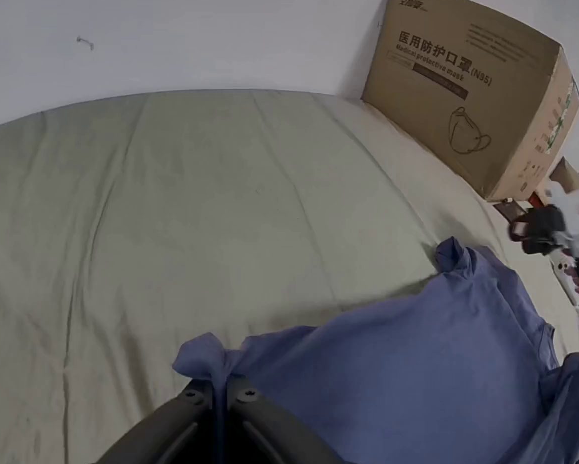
- farther item, point 149,435 vs point 191,309: point 191,309
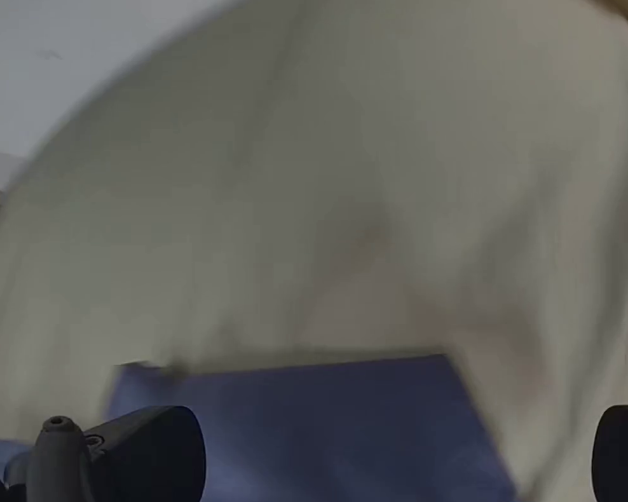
- farther item, point 283,197 vs point 421,211: point 283,197
